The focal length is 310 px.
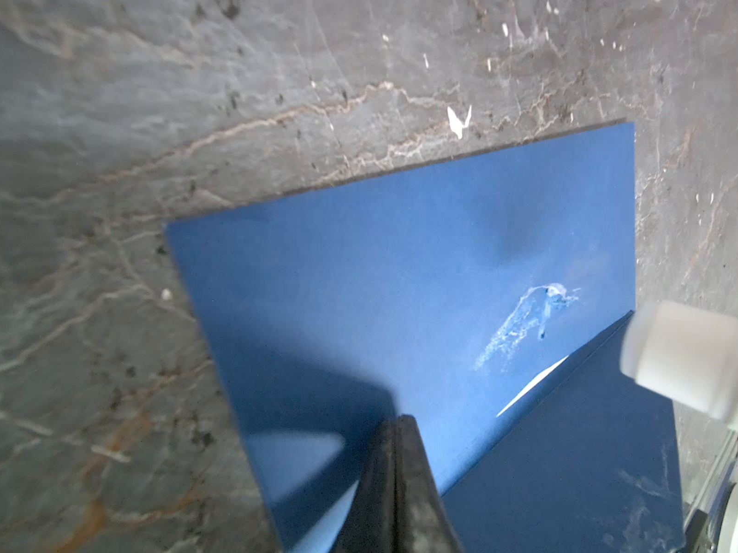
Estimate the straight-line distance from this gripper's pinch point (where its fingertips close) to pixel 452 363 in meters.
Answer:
0.032

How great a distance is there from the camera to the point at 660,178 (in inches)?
7.54

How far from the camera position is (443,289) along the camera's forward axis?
4.11 inches

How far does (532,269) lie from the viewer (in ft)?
0.421

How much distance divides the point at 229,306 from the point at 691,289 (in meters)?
0.368

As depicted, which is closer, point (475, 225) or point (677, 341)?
point (677, 341)

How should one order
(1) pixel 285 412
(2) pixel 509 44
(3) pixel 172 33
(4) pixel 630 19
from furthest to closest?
(4) pixel 630 19, (2) pixel 509 44, (1) pixel 285 412, (3) pixel 172 33

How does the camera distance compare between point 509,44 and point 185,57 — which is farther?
point 509,44

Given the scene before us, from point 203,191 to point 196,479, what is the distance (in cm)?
6.0

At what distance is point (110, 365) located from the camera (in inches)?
2.57

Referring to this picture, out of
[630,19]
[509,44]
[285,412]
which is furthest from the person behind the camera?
[630,19]

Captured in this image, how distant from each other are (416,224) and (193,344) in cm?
6.5

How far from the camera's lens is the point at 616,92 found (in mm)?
150

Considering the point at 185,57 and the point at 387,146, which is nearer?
the point at 185,57

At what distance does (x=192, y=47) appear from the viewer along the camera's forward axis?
0.064 m

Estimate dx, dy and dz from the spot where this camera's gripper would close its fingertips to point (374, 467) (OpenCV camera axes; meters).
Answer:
(-0.006, -0.004, -0.019)

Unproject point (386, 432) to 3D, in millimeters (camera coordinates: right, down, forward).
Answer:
(5, 40, 87)

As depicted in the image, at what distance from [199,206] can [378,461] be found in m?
0.069

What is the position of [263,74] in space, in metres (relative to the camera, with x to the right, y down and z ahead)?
(-0.024, -0.043, 0.071)

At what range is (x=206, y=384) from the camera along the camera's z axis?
2.90 inches

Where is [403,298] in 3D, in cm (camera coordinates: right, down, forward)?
(1.1, 0.6, 9.7)

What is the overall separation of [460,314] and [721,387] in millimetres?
67

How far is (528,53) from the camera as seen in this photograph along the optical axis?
0.370ft

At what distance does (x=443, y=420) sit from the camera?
0.112 m

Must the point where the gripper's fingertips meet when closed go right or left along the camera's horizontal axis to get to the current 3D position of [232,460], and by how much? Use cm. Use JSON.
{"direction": "left", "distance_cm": 4.0}

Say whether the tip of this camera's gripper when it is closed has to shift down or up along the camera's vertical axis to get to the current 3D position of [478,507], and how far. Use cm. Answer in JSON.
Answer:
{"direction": "down", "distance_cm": 3.1}
